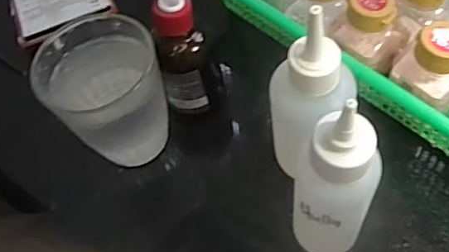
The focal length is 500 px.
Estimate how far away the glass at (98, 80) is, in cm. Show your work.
Endpoints: (115, 12), (115, 165)
True span ≈ 9.5 cm
Span in pixels = 165 − 12 = 153 px
Depth = focal length × true span ÷ span in pixels = 500 × 9.5 ÷ 153 = 31.0 cm
